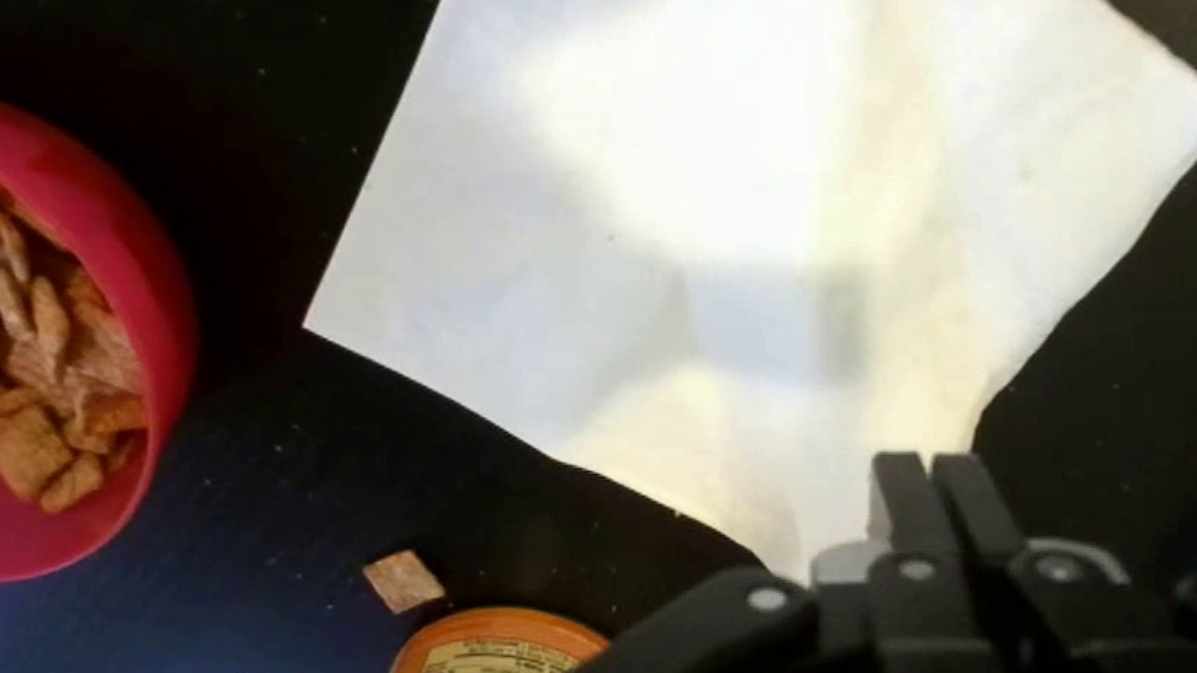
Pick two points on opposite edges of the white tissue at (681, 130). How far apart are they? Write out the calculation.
Actual size ≈ 16.4 cm
Endpoints: (441, 5), (1054, 325)
Size in pixels = √((1054 − 441)² + (325 − 5)²) = 691 px
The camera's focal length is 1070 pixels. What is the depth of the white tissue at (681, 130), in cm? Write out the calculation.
Depth = focal length × actual size / size in pixels = 1070 × 16.4 / 691 = 25.4 cm
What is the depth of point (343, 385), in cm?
28.7
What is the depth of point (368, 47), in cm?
24.2
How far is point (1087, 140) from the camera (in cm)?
24.5
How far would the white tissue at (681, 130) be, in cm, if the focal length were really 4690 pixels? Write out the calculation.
Depth = focal length × actual size / size in pixels = 4690 × 16.4 / 691 = 111.3 cm
